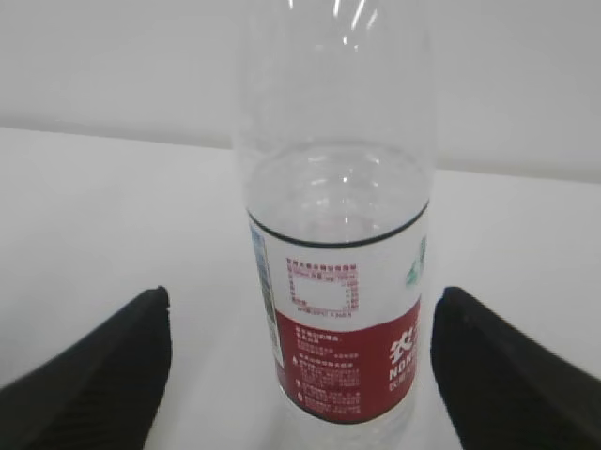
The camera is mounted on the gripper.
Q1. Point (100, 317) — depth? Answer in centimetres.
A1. Close to 29.2 cm.

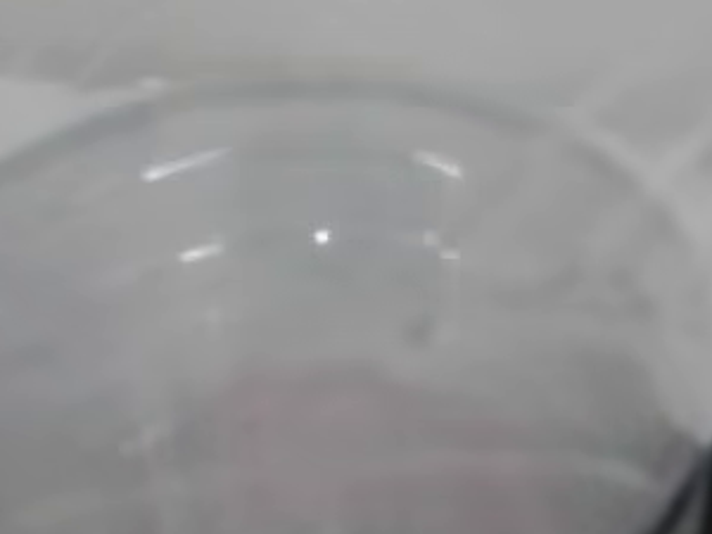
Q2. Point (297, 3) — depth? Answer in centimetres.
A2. Close to 34.2 cm.

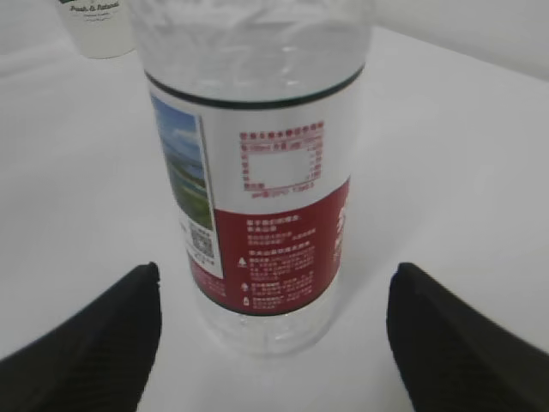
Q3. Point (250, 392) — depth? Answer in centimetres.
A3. Close to 17.0 cm.

